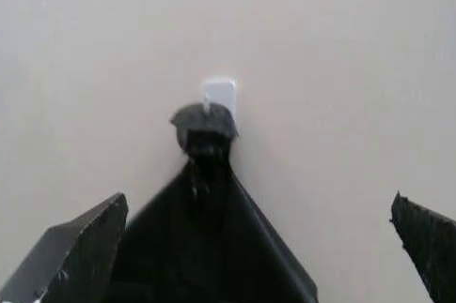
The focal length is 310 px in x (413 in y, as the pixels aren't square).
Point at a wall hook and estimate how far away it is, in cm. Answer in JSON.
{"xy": [219, 93], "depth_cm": 39.9}
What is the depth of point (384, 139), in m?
0.329
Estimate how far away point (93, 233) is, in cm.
9.3
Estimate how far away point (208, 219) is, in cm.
37.2
